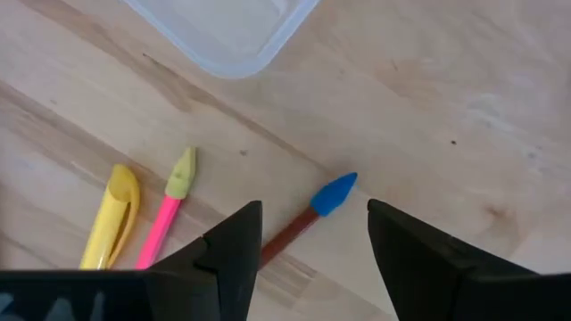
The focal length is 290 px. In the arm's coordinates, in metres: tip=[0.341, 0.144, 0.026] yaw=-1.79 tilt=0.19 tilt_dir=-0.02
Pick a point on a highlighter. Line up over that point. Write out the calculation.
Highlighter: at (110, 218)
Spot straight below the gripper: (311, 189)
Offset right in the picture ≈ -0.094 m
Offset up in the picture ≈ -0.012 m
Picture right, in the arm's axes = (cos(yaw), sin(yaw)) = (cos(-1.79), sin(-1.79)) = (-0.217, -0.976)
Picture up, in the arm's axes = (-sin(yaw), cos(yaw)) = (0.976, -0.217)
Move = offset right · picture right + offset up · picture up = -0.094 · (-0.217, -0.976) + (-0.012) · (0.976, -0.217) = (0.009, 0.094) m
New position = tip + move = (0.341, 0.144) + (0.009, 0.094) = (0.350, 0.238) m
Distance to move = √(0.009² + 0.094²) = 0.094 m
Lined up before moving (within 0.02 m)? 0.094 ≥ 0.02, so no
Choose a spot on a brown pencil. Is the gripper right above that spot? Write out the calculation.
Brown pencil: at (299, 226)
Spot straight below the gripper: (311, 189)
Offset right in the picture ≈ -0.005 m
Offset up in the picture ≈ -0.018 m
Picture right, in the arm's axes = (cos(yaw), sin(yaw)) = (cos(-1.79), sin(-1.79)) = (-0.217, -0.976)
Picture up, in the arm's axes = (-sin(yaw), cos(yaw)) = (0.976, -0.217)
Move = offset right · picture right + offset up · picture up = -0.005 · (-0.217, -0.976) + (-0.018) · (0.976, -0.217) = (-0.016, 0.009) m
New position = tip + move = (0.341, 0.144) + (-0.016, 0.009) = (0.325, 0.153) m
Distance to move = √((-0.016)² + 0.009²) = 0.018 m
Lined up (within 0.02 m)? 0.018 < 0.02, so yes
